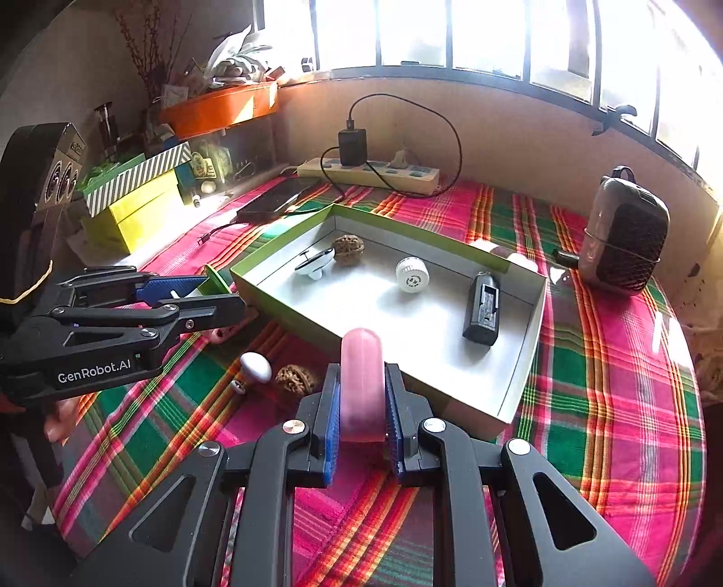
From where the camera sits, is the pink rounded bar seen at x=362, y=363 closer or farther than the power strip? Closer
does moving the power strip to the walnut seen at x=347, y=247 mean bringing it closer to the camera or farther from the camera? Closer
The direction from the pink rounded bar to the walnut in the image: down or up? Up
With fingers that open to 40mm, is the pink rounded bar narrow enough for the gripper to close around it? Yes
